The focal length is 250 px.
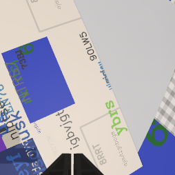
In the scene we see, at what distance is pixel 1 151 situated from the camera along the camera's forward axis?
165mm

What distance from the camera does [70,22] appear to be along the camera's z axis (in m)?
0.191

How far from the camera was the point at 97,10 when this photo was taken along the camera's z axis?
20.1 centimetres

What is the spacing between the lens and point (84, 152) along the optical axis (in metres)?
0.186

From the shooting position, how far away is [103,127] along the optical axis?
19.3 cm

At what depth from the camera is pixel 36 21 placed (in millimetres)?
182

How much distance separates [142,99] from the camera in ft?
0.681

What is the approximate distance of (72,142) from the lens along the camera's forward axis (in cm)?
18.3
